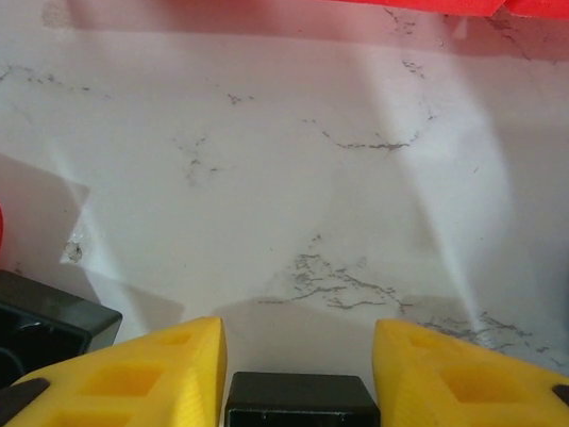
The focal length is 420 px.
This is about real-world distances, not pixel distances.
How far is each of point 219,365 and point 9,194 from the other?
69mm

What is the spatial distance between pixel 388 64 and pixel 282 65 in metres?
0.03

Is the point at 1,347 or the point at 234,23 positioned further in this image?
the point at 234,23

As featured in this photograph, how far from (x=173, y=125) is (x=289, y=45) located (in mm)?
37

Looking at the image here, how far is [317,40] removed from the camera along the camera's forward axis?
4.31 inches

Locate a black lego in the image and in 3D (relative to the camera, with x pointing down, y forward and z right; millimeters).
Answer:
(297,420), at (42, 85, 3)

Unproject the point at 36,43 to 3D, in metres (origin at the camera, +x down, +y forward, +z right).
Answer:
(-0.044, 0.107, -0.063)

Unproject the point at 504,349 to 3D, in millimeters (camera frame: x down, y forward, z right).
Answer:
(37, 110, 59)

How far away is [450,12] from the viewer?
0.281 feet

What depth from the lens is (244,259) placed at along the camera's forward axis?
10.8 centimetres

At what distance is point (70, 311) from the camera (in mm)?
91

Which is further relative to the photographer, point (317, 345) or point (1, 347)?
point (317, 345)

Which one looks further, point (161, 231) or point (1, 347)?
point (161, 231)

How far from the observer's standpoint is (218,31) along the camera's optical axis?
0.356 ft

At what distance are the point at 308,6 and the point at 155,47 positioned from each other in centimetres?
4.2

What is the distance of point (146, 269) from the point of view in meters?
0.11

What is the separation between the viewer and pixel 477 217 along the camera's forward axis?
0.11m

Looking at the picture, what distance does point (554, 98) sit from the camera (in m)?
0.11
